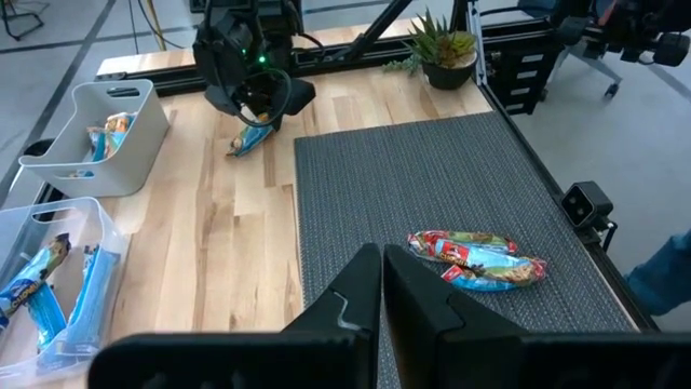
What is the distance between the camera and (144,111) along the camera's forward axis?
54.6cm

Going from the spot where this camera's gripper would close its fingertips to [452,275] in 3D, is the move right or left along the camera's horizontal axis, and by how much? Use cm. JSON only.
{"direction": "right", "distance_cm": 11.1}

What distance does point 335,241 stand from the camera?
1.531 ft

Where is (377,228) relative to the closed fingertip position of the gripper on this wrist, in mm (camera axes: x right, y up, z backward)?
(29, -22, -366)

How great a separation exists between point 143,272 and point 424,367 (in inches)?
19.06

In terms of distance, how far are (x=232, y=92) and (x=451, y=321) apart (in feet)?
1.549

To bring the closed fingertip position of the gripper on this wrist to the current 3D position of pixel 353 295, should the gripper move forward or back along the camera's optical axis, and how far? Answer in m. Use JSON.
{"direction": "back", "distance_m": 0.038}

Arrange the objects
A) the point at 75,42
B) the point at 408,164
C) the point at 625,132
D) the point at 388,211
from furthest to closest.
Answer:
1. the point at 75,42
2. the point at 625,132
3. the point at 408,164
4. the point at 388,211

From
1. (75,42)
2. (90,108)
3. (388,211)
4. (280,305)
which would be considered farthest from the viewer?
(75,42)

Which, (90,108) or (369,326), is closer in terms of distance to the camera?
(369,326)

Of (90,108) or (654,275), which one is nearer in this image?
(90,108)

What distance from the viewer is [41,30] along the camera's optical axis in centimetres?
271.1

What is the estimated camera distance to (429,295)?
71mm

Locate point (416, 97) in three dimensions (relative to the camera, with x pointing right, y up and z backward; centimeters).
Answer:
(12.5, 18.4, -64.4)

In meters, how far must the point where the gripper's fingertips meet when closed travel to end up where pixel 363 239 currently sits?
0.359

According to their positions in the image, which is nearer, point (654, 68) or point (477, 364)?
point (477, 364)

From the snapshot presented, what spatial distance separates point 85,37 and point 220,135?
2893 millimetres

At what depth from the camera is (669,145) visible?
1.642 metres

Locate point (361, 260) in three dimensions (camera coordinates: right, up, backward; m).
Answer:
(0.003, -0.016, -0.091)

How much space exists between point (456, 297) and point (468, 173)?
48.6 cm

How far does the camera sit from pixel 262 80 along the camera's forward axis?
20.31 inches

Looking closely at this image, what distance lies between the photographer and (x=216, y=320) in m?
0.410

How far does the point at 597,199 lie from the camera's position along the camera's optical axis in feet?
1.382

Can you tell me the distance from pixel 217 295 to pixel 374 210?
0.761 ft

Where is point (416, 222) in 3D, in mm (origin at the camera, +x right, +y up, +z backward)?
(92, -33, -478)

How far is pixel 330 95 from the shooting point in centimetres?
66.3

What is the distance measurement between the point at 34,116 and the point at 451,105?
8.275ft
